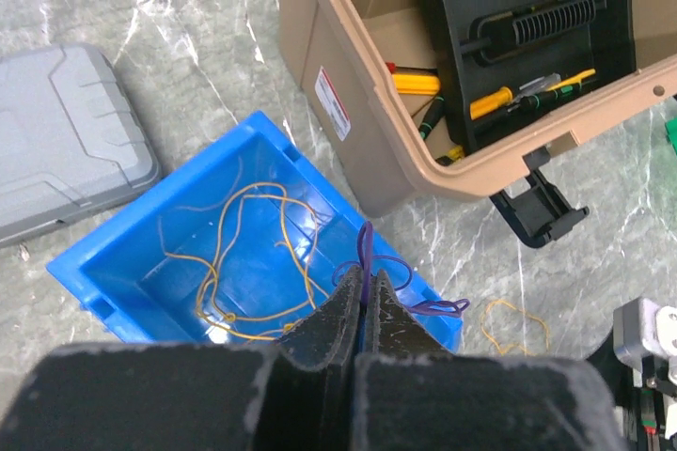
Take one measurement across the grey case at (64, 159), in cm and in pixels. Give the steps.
Physical size ≈ 12.7 cm
Edge pixels: (43, 48), (77, 220)
Apparent size = √((77 − 43)² + (220 − 48)²) = 175 px
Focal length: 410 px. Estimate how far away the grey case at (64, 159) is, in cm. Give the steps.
Depth = focal length × physical size ÷ apparent size = 410 × 12.7 ÷ 175 = 29.8 cm
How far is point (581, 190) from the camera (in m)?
0.499
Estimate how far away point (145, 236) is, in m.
0.256
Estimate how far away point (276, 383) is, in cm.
3.7
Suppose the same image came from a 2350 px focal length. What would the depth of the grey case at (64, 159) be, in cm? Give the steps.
Depth = focal length × physical size ÷ apparent size = 2350 × 12.7 ÷ 175 = 170.5 cm
